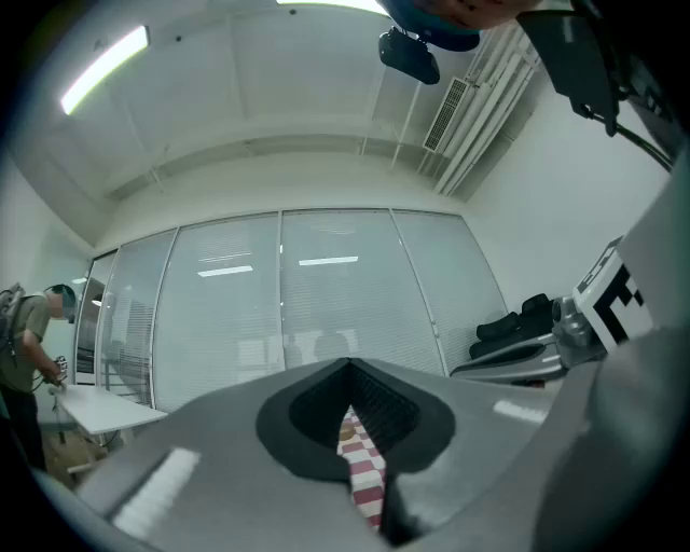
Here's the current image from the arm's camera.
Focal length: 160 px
What is the Euclidean distance between the spot at (x=471, y=291) and the spot at (x=390, y=182) (metres)? Reply in plain English. About 1.47 m apart.
If I'm looking through this camera, how far away is the spot at (x=264, y=291) (metres)? Reply in plain English. About 1.02 m from the camera.
The spot at (x=264, y=291) to the spot at (x=298, y=257), how far (metres)? Reply in plain English. Roughly 0.34 m in a straight line.
Which of the two, the spot at (x=220, y=369) or the spot at (x=390, y=182), is further from the camera? Reply in plain English. The spot at (x=390, y=182) is more distant.
